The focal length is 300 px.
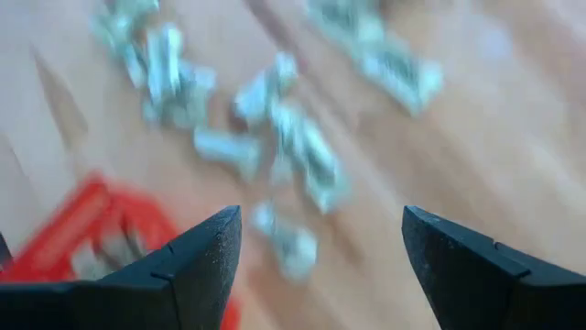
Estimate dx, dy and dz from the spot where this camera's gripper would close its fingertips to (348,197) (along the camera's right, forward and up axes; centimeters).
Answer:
(2.7, 11.3, -0.5)

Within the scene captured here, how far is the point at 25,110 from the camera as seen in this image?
29.2 cm

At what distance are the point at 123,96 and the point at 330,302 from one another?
0.25 meters

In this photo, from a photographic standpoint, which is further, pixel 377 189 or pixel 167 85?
pixel 167 85

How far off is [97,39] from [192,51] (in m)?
0.10

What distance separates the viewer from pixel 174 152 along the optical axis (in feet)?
0.83

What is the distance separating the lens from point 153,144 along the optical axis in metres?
0.26

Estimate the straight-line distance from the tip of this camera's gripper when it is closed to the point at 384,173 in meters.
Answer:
0.12

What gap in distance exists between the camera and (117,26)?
0.27 m

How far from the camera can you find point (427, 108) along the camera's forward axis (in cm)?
21.7

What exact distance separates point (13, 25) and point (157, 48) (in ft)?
0.61

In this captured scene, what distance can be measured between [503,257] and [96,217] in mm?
258

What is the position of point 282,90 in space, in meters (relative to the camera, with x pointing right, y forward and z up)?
(-0.013, 0.237, 0.060)

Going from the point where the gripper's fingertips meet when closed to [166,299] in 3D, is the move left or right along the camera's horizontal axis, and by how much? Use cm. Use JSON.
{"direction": "left", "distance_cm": 3.6}

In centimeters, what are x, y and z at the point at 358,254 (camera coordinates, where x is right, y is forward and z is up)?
(4.4, 21.7, -6.5)

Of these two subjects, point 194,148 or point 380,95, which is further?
point 194,148

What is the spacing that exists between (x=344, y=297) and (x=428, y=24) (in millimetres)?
213

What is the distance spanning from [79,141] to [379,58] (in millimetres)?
278

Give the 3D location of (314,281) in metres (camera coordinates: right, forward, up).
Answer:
(0.012, 0.221, -0.086)

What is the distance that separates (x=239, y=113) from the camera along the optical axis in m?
0.24

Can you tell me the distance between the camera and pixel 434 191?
0.21m

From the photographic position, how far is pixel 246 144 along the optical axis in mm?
236

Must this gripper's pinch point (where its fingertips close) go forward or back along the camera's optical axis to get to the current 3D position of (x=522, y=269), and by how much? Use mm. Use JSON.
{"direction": "back", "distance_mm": 48}

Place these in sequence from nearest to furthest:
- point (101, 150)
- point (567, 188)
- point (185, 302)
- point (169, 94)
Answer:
1. point (185, 302)
2. point (567, 188)
3. point (169, 94)
4. point (101, 150)

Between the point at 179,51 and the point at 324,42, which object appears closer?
the point at 324,42

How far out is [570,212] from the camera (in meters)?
0.19

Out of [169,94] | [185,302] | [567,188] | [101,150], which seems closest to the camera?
[185,302]
